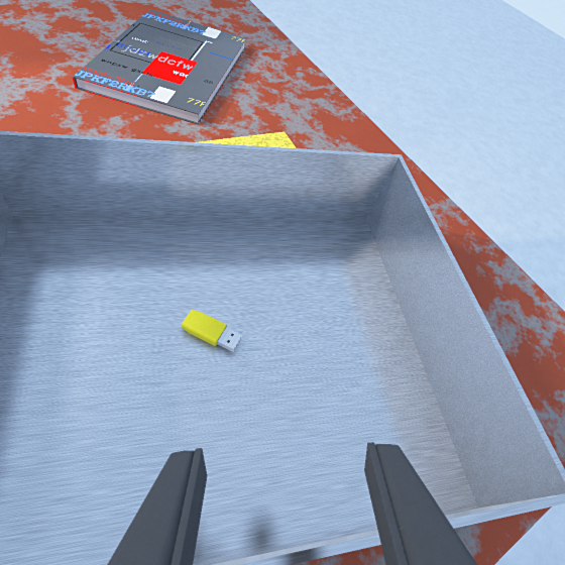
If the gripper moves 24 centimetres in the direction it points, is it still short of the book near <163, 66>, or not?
Yes.

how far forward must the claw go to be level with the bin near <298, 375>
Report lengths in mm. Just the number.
115

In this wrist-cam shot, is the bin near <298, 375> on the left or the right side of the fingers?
right

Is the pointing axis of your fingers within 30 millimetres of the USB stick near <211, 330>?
No.

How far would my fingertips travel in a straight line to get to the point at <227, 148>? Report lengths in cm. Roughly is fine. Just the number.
21

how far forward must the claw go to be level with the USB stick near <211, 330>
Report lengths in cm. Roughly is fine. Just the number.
13

